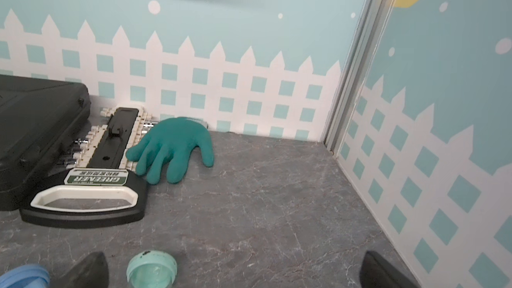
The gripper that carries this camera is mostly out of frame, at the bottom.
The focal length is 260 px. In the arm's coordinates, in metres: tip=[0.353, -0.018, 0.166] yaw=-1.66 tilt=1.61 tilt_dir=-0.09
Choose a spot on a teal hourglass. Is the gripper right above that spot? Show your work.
Teal hourglass: at (147, 285)
Going straight down, the gripper lands: below the image
Gap right in the image ~ -0.058 m
Gap up in the image ~ 0.084 m
Image right, in the arm's axes = (cos(yaw), sin(yaw)) = (cos(-1.66), sin(-1.66)) = (-0.089, -0.996)
Image up, in the arm's axes = (-sin(yaw), cos(yaw)) = (0.996, -0.089)
Move = gap right * image right + gap up * image up = -0.058 * (-0.089, -0.996) + 0.084 * (0.996, -0.089) = (0.089, 0.050) m
Goal = tip + move = (0.353, -0.018) + (0.089, 0.050) = (0.442, 0.032) m
Distance to move = sqrt(0.089**2 + 0.050**2) = 0.102 m
Lined up (within 0.02 m)? 0.102 >= 0.02, so no
